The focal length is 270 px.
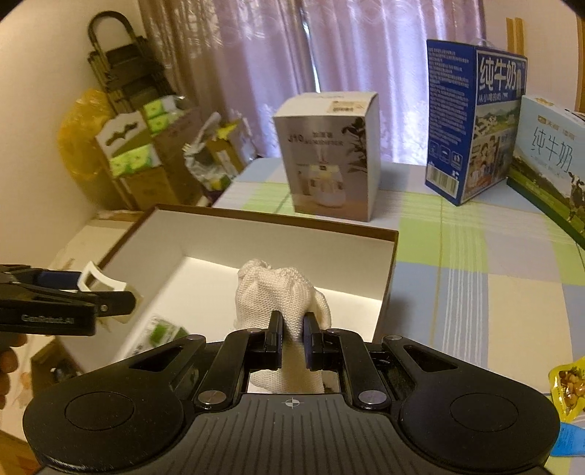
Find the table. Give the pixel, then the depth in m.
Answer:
[475,292], 0.290 m

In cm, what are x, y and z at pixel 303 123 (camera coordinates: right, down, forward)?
(1.5, -17.1, 33.4)

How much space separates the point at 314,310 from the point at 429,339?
0.672 ft

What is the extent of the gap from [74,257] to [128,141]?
2.040 feet

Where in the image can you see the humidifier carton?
(329, 153)

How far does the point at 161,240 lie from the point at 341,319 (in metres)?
0.281

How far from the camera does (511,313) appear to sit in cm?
25.5

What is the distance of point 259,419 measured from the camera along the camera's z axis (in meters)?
0.050

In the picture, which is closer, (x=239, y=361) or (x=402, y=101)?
(x=239, y=361)

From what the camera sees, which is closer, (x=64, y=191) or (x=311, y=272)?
(x=311, y=272)

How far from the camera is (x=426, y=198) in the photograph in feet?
1.419

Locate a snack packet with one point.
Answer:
(568, 389)

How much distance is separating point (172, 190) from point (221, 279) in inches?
30.81

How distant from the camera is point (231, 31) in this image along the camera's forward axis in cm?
106.2

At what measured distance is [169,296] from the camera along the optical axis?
37.9 cm

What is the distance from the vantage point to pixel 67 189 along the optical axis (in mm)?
1081

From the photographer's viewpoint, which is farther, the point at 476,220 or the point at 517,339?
the point at 476,220

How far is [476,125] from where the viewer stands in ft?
0.988

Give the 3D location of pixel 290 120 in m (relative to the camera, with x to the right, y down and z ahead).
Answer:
(-0.003, -0.178, 0.338)

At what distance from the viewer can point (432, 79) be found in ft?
1.026
